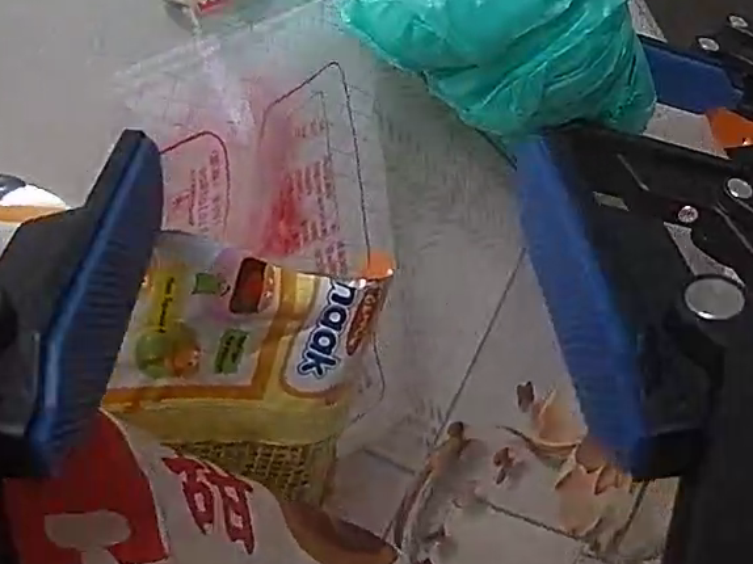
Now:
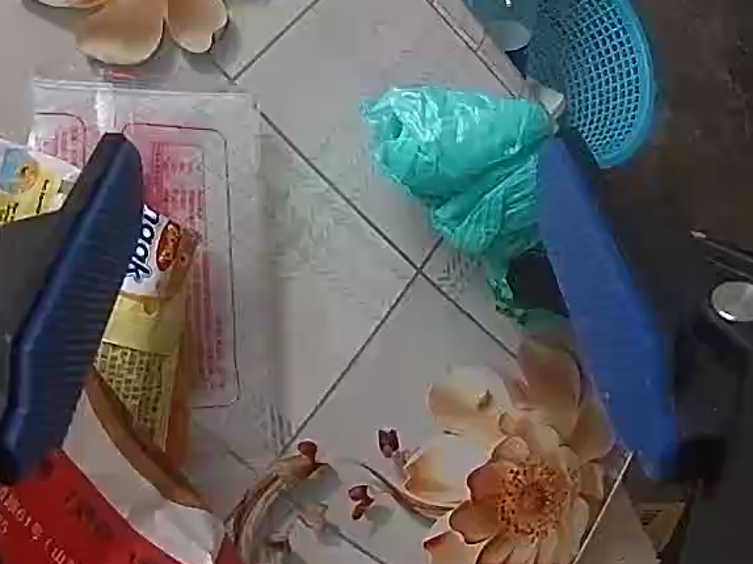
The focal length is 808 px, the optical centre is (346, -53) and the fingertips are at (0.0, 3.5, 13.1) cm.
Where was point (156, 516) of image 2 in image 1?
out of view
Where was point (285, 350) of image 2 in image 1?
[428, 331]
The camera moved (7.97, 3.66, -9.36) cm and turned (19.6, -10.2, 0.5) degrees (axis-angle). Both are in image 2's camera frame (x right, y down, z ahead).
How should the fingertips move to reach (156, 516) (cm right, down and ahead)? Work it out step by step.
In image 1: out of view, so can't triangulate
Depth ~ 17.2 cm
Right of the camera ~ -5.1 cm
Down from the camera ~ 15.2 cm
From the fingertips = (right, down, depth) - fingertips = (-5.1, 15.2, 17.2) - (0.0, 3.5, 13.1) = (-5.1, 11.7, 4.1) cm
If I closed now, would that point be between the fingertips? no
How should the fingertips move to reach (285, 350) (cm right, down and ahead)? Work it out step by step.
In image 1: (428, 331)
Lens distortion: significant, but it mostly cancels in the depth
Without the rotation = (428, 331) rotated by (-19.6, 10.2, -0.5) degrees = (631, 784)
Parallax in y = 784 - 350 = 434 px
Pixels from centre = 784 - (-53) = 837 px
Depth = (focal length * move down - pixels from centre * move ahead) / parallax = (808 * 3.66 - 837 * (-9.36)) / 434 = (2957.28 - (-7834.32)) / 434 = 10791.6 / 434 = 24.9 cm
Right of the camera ~ -2.1 cm
Down from the camera ~ 13.7 cm
From the fingertips = (right, down, depth) - fingertips = (-2.1, 13.7, 24.9) - (0.0, 3.5, 13.1) = (-2.1, 10.2, 11.8) cm
If I closed now, would that point be between the fingertips? no
